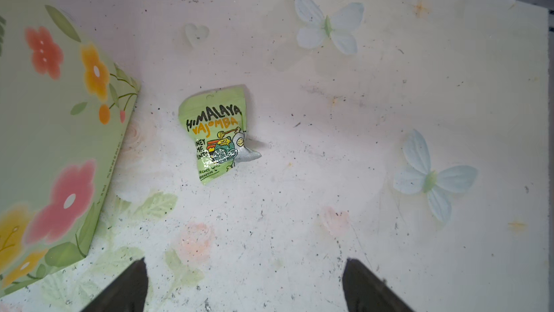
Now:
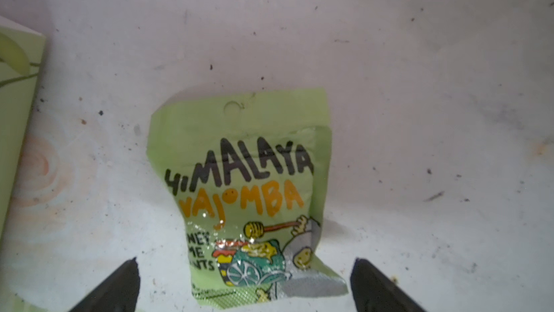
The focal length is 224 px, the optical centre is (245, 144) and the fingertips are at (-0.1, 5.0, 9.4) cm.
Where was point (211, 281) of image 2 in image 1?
[207, 163]
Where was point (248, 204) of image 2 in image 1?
[217, 125]
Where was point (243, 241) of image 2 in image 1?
[217, 139]
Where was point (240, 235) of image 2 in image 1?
[216, 137]
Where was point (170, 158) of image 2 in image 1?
[187, 115]
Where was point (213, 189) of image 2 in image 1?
[204, 122]
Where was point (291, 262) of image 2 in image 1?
[236, 144]
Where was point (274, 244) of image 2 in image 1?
[229, 138]
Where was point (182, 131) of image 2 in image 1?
[192, 106]
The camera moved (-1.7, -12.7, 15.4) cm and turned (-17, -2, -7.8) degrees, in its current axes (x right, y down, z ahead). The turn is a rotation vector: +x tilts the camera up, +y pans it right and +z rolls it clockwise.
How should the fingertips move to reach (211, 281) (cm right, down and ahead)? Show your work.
Same point in image 1: (207, 163)
Lens distortion: small
Without the rotation = (207, 163) rotated by (17, 2, 7.8) degrees = (217, 91)
Parallax in y = 91 - 281 = -190 px
Pixels from centre = 91 - 144 = -53 px
Depth = (focal length × move down - pixels from centre × move ahead) / parallax = (224 × (-12.7) - (-53) × 15.4) / (-190) = (-2844.8 - (-816.2)) / (-190) = -2028.6 / (-190) = 10.7 cm
Right of the camera ≈ -1.6 cm
Down from the camera ≈ 6.1 cm
From the fingertips = (right, down, depth) - fingertips = (-1.6, 6.1, 10.7) - (-0.1, 5.0, 9.4) = (-1.5, 1.1, 1.3) cm
Between the fingers? maybe
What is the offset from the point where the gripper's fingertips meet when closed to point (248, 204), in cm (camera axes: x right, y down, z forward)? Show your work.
Same point in image 1: (217, 125)
Lens distortion: small
Without the rotation = (217, 125) rotated by (17, 2, 7.8) degrees = (231, 51)
Parallax in y = 51 - 204 = -153 px
Pixels from centre = 51 - 144 = -93 px
Depth = (focal length × move down - pixels from centre × move ahead) / parallax = (224 × (-12.7) - (-93) × 15.4) / (-153) = (-2844.8 - (-1432.2)) / (-153) = -1412.6 / (-153) = 9.2 cm
Right of the camera ≈ 0.1 cm
Down from the camera ≈ 2.3 cm
From the fingertips = (right, down, depth) - fingertips = (0.1, 2.3, 9.2) - (-0.1, 5.0, 9.4) = (0.2, -2.7, -0.2) cm
Between the fingers? no
